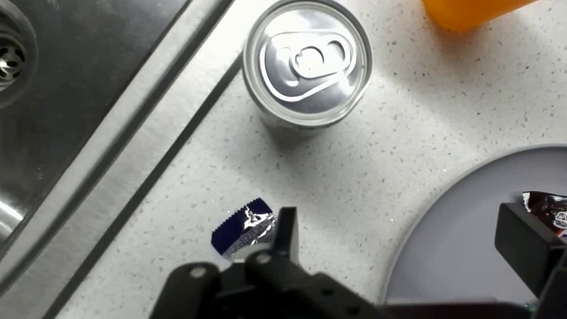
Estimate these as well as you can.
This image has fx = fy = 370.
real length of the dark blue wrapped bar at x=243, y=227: 4 centimeters
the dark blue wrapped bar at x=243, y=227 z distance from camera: 25 centimeters
